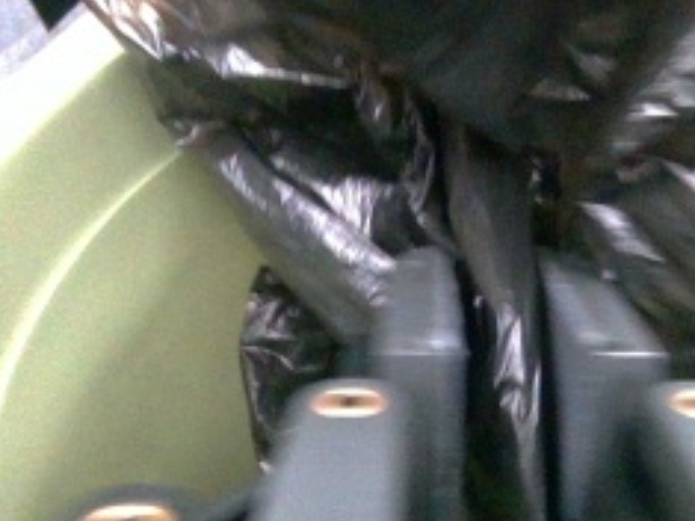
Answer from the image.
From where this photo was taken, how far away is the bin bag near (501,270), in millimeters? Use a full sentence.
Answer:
The camera sees the bin bag near (501,270) at a depth of 91 mm.
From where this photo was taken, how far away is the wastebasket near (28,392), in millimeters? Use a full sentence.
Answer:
The camera sees the wastebasket near (28,392) at a depth of 144 mm.
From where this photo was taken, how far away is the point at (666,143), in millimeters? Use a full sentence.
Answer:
The camera sees the point at (666,143) at a depth of 87 mm.
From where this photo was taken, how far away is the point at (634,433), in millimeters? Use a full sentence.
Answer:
The camera sees the point at (634,433) at a depth of 67 mm.
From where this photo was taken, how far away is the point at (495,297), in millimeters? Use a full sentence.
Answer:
The camera sees the point at (495,297) at a depth of 90 mm.
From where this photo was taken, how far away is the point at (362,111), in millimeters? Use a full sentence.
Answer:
The camera sees the point at (362,111) at a depth of 112 mm.
